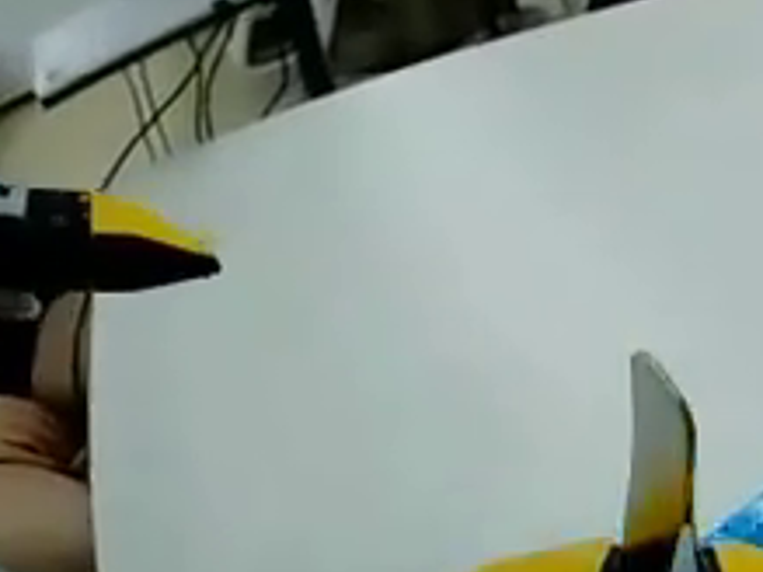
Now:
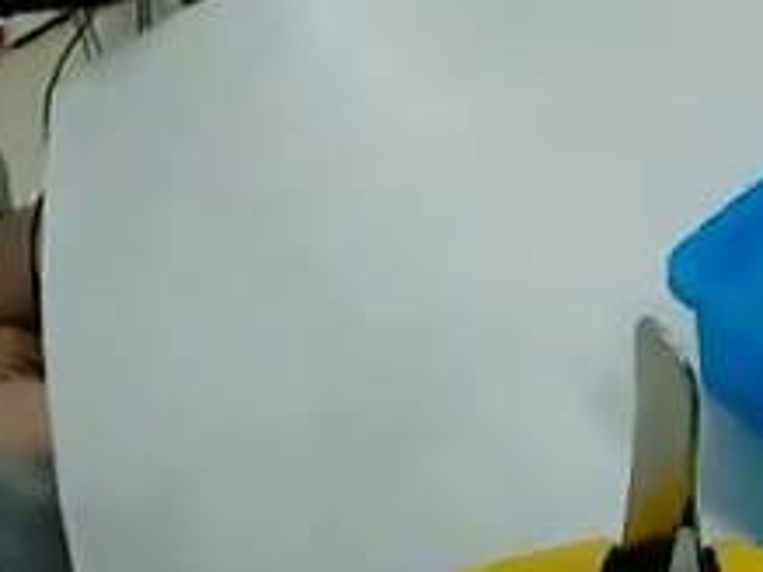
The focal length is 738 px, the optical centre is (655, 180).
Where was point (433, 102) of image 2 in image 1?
[474, 303]
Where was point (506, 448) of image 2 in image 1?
out of view
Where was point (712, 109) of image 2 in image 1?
[742, 348]
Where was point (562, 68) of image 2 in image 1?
[602, 278]
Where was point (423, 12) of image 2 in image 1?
[472, 184]
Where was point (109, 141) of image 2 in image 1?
hidden
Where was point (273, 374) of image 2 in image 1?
out of view
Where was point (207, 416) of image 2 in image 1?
out of view
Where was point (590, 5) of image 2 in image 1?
[636, 199]
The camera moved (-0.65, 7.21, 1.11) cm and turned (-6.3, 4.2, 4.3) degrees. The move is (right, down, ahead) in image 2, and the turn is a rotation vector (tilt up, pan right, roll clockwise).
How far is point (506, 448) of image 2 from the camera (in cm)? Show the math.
Same point in image 1: out of view, so can't triangulate
Estimated depth ≈ 20.9 cm
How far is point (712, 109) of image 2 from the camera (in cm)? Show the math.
Same point in image 1: (742, 348)
Lens distortion: small
With the camera's turn undone = (742, 348) rotated by (6.3, -4.2, -4.3) degrees = (695, 259)
Shift in y = 259 − 109 = 150 px
Pixels from centre = 259 − 180 = 79 px
Depth = (focal length × move down − pixels from centre × move ahead) ÷ shift = (738 × 7.21 − 79 × 1.11) ÷ 150 = (5320.98 − 87.69) ÷ 150 = 5233.29 ÷ 150 = 34.9 cm
